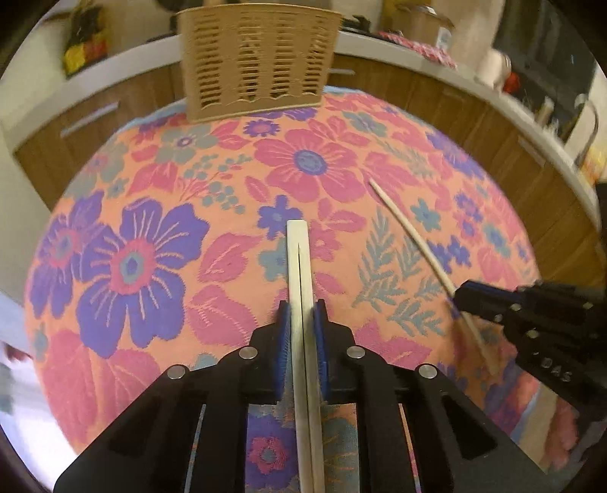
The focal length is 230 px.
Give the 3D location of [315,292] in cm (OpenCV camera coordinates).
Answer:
(0.7, 2.5, 13.9)

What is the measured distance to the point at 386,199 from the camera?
0.613ft

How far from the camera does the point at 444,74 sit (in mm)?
427

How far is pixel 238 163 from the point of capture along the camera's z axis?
191 millimetres

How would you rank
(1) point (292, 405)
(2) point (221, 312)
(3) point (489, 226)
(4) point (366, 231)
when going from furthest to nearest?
1. (3) point (489, 226)
2. (4) point (366, 231)
3. (2) point (221, 312)
4. (1) point (292, 405)

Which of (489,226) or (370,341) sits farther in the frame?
(489,226)

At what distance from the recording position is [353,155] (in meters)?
0.220

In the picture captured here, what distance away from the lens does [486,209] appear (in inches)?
8.71

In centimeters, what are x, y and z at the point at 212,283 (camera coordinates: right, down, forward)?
(-5.5, 1.9, 13.3)

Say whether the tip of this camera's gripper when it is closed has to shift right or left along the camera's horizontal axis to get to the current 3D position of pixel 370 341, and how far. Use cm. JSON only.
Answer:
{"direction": "right", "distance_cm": 4.0}

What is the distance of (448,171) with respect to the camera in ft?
0.803

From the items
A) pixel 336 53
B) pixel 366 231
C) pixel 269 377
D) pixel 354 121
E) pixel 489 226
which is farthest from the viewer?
pixel 336 53

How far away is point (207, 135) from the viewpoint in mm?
213

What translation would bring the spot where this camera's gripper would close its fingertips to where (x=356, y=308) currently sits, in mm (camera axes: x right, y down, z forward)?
(32, 0, 7)

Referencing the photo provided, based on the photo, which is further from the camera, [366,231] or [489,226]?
[489,226]

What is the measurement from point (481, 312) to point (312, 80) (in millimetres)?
310

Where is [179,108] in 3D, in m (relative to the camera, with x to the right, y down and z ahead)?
(-0.174, -0.199, 0.246)

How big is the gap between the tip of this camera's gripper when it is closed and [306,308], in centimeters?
0.3

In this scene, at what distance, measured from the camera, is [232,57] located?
17.4 centimetres

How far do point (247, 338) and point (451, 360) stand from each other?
135 millimetres

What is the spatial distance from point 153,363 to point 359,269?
14.2cm

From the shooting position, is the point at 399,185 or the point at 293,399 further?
the point at 399,185

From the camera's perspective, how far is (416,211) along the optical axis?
19.2 centimetres

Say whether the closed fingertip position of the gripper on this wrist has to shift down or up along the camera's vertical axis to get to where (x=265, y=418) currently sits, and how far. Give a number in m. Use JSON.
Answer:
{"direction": "down", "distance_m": 0.052}

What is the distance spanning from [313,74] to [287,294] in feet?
0.891

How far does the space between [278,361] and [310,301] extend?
0.197ft

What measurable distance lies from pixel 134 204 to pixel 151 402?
0.165m
